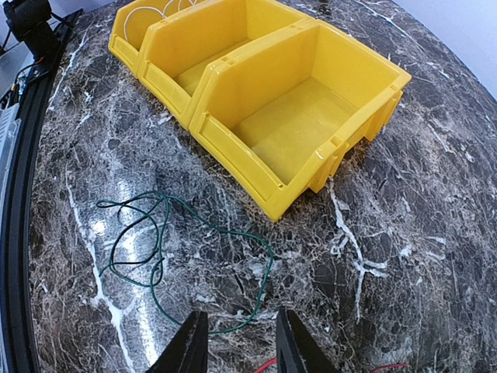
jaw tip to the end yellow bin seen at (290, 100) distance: 9.8 in
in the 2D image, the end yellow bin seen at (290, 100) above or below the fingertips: above
